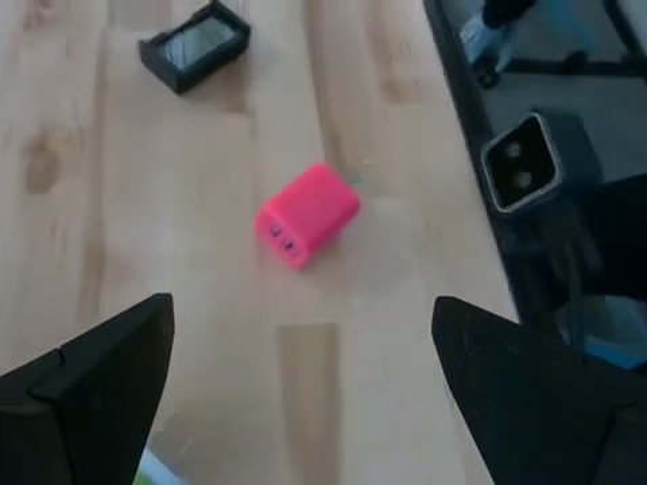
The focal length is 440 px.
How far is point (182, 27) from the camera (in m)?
0.260
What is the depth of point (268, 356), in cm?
20.9
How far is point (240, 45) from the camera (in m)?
0.266
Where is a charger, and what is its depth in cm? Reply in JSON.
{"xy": [307, 217], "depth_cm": 20.3}
